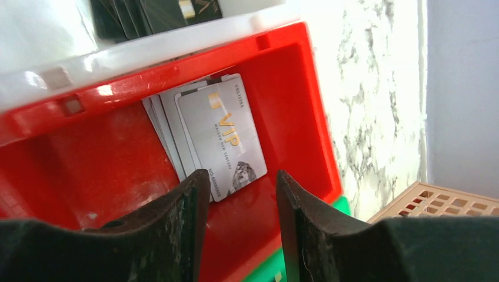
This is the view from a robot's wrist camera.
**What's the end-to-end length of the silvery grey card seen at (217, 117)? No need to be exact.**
roughly 9cm

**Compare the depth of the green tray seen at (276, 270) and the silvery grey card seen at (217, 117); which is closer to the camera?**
the green tray

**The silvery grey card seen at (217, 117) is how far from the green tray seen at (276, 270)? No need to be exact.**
roughly 11cm

